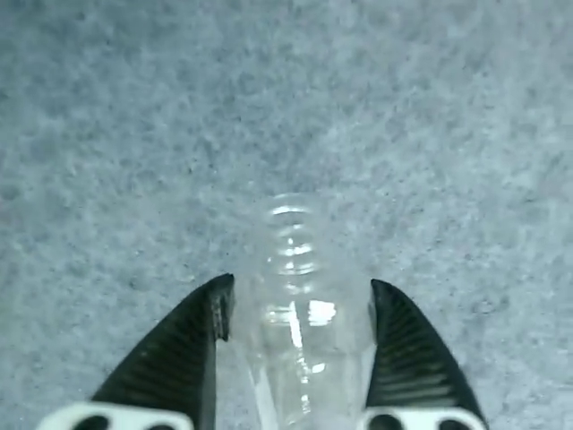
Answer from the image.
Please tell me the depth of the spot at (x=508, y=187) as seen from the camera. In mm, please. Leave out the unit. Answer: 147
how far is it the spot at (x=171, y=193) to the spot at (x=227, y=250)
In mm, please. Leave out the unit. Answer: 31
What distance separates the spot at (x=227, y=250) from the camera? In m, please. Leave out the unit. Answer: 0.162
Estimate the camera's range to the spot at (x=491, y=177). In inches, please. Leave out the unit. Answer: 5.7
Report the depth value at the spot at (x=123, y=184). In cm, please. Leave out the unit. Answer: 15.2
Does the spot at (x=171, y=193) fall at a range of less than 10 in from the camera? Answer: yes
